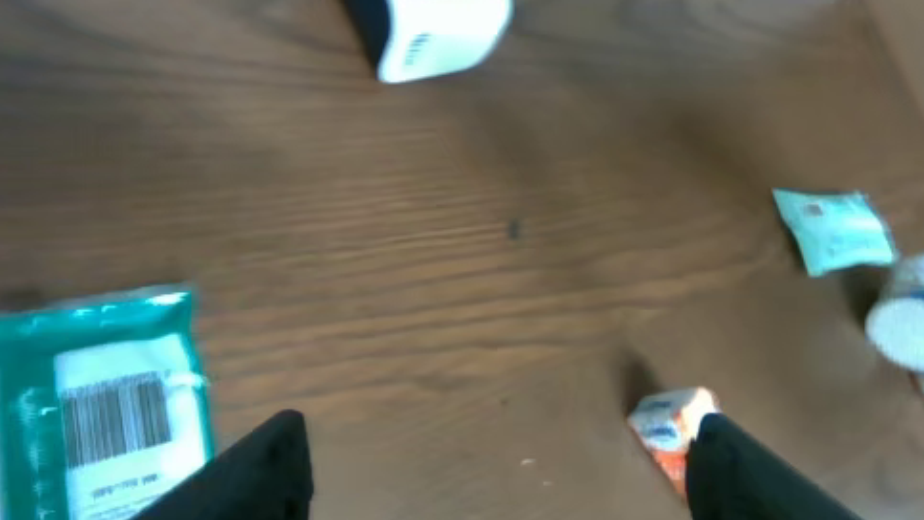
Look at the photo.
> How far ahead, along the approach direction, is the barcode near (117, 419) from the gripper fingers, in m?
Approx. 0.12 m.
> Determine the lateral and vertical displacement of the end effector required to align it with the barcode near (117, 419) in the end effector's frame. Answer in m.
Left: 0.16 m and down: 0.11 m.
